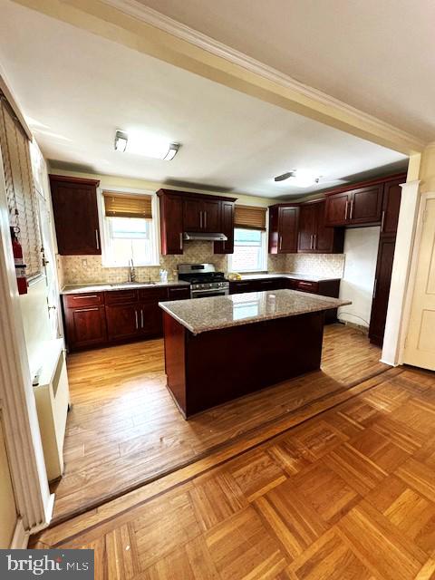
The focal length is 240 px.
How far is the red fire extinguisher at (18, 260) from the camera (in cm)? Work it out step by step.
Opposite edges: (13, 226), (22, 295)
Physical size ~ 36.2 cm
Size in the image = sqrt((22 - 13)**2 + (295 - 226)**2) = 70 px
Depth = focal length * physical size / size in the image = 240 * 36.2 / 70 = 124.1 cm
